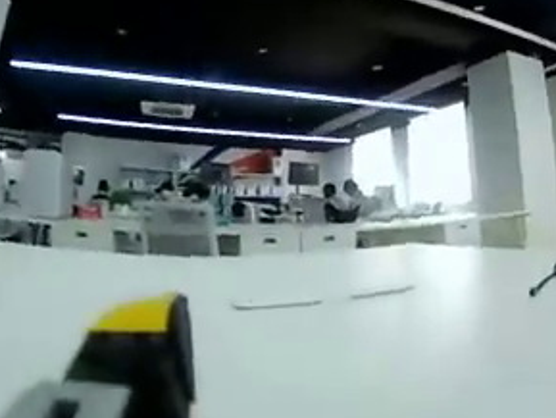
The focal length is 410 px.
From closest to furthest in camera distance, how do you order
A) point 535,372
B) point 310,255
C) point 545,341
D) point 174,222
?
1. point 535,372
2. point 545,341
3. point 310,255
4. point 174,222

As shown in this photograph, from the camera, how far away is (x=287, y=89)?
5.64 m

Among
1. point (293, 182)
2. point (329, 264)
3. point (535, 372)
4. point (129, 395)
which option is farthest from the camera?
point (293, 182)

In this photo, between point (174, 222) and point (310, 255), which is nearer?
point (310, 255)

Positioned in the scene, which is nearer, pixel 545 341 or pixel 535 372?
pixel 535 372

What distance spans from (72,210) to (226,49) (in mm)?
2739

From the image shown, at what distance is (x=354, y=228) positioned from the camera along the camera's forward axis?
3.08 metres

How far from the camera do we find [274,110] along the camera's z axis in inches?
251.31

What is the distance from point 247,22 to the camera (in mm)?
3819

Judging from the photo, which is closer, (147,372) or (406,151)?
(147,372)

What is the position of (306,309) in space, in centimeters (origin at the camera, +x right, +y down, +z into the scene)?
(3.5, 14.2, 56.5)

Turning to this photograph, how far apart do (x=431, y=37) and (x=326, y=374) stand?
448.4 centimetres

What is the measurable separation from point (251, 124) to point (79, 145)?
3.17m

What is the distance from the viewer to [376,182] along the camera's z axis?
6229mm

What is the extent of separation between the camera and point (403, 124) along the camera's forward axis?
20.000 feet

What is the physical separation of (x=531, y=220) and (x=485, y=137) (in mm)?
1183

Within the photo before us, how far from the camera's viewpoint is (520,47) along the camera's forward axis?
398.3cm

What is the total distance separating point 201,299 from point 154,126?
6.25 meters

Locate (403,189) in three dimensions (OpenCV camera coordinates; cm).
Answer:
(192.5, -27.6, 607.9)

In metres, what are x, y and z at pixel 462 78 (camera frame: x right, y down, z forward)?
(2.504, -1.751, 4.903)

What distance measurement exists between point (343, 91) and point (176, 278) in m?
5.35

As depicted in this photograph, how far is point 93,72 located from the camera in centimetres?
467.8

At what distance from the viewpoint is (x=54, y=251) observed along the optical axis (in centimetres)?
98.7
